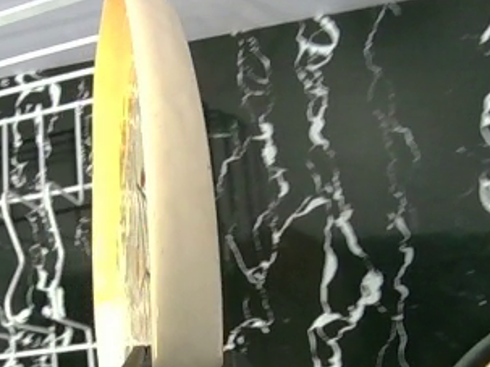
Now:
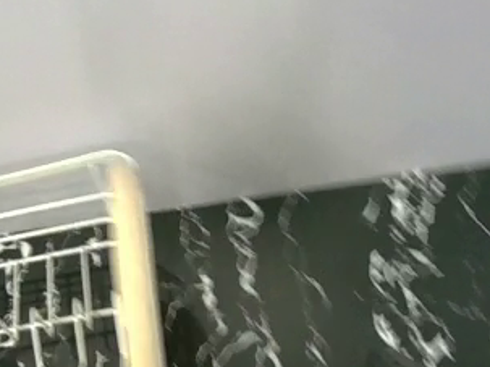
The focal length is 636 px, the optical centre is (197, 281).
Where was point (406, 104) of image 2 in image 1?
out of view
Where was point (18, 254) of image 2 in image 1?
[48, 100]
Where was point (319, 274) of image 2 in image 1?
[412, 121]
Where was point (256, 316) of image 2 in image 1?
[328, 176]
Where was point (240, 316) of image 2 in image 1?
[308, 176]
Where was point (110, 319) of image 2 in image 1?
hidden
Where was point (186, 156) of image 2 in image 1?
out of view
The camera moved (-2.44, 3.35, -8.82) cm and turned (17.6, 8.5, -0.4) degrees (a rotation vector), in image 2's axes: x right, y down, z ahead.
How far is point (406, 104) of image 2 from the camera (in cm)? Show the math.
Same point in image 1: out of view, so can't triangulate
Depth by eye: about 45.4 cm
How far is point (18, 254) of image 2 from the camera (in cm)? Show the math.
Same point in image 1: (48, 100)
Lens distortion: small
Without the rotation = (48, 100) rotated by (-17.6, -8.5, 0.4) degrees = (-48, 295)
Disparity in x = -48 - 18 = -66 px
Pixels from centre = -48 - 197 = -245 px
Depth = (focal length * move right - pixels from centre * move ahead) / disparity = (636 * (-2.44) - (-245) * (-8.82)) / (-66) = (-1551.84 - 2160.9) / (-66) = -3712.74 / (-66) = 56.3 cm
